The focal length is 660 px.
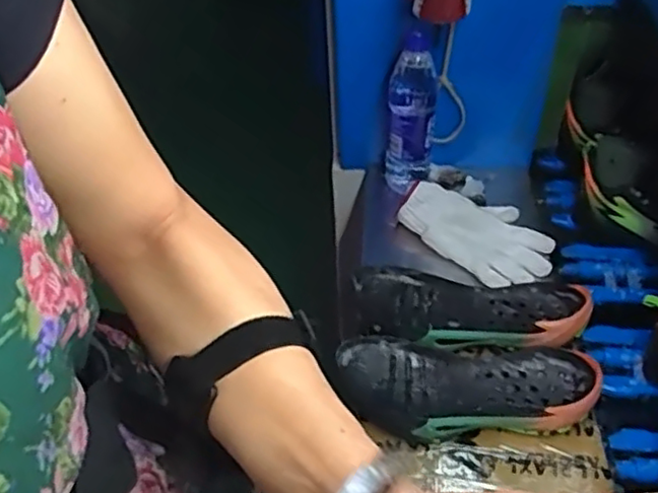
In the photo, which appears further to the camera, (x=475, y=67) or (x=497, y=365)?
(x=475, y=67)

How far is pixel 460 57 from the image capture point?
96.2cm

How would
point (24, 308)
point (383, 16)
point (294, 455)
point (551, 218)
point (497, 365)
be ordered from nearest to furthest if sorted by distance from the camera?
point (24, 308) < point (294, 455) < point (497, 365) < point (383, 16) < point (551, 218)

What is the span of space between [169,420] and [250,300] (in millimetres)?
123

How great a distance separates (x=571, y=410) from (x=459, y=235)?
277 millimetres

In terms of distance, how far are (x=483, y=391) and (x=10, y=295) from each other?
53.1cm

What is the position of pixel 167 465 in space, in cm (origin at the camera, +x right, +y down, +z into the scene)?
(-9.8, 13.4, 40.5)

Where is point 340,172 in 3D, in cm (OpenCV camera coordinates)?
(2.0, -10.9, 98.4)

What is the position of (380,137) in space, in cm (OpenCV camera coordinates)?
(7.4, -15.3, 92.5)

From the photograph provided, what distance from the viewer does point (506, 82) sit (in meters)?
0.942

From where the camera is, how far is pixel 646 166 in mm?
812

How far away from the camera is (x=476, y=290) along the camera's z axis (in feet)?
2.486

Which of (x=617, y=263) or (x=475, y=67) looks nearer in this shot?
(x=617, y=263)

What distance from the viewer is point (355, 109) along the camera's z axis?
917mm

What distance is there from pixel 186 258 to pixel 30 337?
0.135m

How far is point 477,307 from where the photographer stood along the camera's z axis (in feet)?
2.457

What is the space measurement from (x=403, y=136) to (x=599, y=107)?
0.325 metres

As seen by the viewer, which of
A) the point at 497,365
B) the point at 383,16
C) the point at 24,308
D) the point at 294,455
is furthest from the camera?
the point at 383,16

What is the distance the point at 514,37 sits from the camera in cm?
88.4

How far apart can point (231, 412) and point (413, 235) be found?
56.3cm

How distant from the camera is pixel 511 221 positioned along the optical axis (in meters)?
0.858

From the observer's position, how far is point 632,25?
75.6 centimetres
